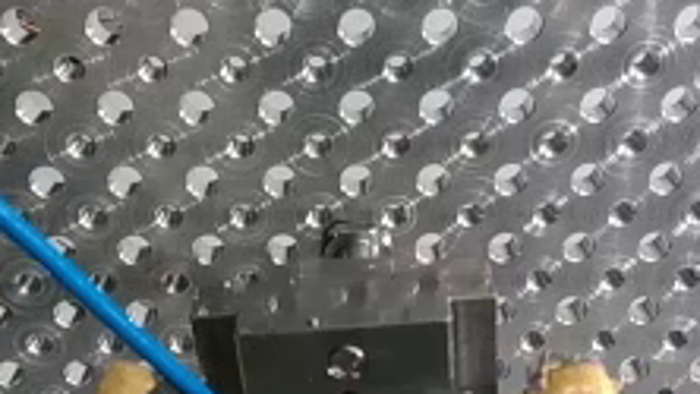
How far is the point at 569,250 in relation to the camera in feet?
0.88

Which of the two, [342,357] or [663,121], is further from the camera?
[663,121]

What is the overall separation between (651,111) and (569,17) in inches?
1.35

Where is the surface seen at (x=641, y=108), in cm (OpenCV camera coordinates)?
(7.6, -2.3, 25.0)

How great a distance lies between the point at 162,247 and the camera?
266 mm

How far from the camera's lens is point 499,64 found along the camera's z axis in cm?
24.6

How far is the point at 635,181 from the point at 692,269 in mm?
33

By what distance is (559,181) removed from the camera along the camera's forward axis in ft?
0.85

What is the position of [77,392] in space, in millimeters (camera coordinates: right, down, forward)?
(-82, 59, 283)

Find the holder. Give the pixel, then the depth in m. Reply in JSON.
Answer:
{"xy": [351, 364], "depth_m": 0.131}

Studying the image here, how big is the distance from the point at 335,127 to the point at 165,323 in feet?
0.26

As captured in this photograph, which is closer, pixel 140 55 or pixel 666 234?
pixel 140 55

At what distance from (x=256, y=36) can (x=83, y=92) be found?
0.157ft

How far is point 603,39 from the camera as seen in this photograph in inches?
9.56

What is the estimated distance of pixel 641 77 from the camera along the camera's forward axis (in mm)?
247

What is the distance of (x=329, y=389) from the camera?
13.3cm

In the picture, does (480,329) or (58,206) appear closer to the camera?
(480,329)

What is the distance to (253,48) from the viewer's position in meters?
0.24
